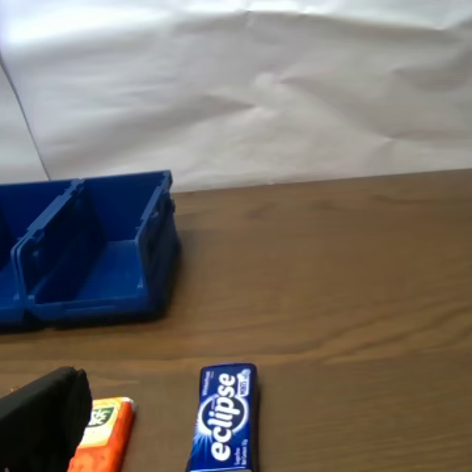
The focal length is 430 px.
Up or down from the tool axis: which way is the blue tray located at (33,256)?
Down.
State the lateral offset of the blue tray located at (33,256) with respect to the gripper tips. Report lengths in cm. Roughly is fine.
Left: 22 cm.
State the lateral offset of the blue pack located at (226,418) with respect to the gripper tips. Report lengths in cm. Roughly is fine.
Left: 4 cm.
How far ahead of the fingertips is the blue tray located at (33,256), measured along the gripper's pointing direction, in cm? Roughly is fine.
~23 cm.
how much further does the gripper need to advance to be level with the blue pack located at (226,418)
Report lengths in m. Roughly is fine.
~0.10 m.
